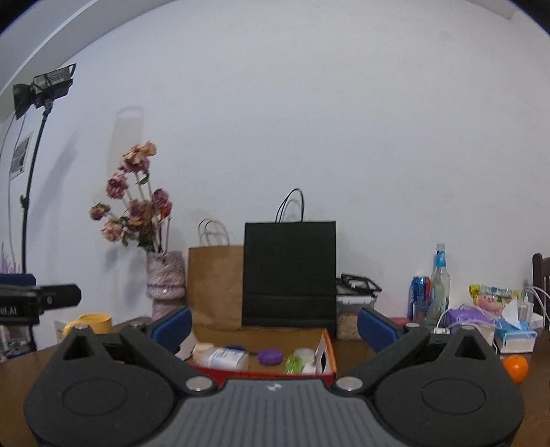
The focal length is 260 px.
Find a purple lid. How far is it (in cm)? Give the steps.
Position in the image: (270, 357)
Edge pixels: (257, 357), (283, 357)
Apparent size = 283 - 257 = 26 px
True size: about 5.3 cm
Distance from the camera = focal length * true size / apparent size = 260 * 5.3 / 26 = 53.0 cm
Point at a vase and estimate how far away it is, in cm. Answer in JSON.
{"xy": [165, 267], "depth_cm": 73.7}
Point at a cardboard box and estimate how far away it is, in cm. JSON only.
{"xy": [254, 339], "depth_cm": 56.3}
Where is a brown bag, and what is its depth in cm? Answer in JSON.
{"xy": [215, 281], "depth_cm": 75.7}
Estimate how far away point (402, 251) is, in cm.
72.3
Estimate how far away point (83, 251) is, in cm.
95.5
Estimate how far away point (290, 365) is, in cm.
44.9
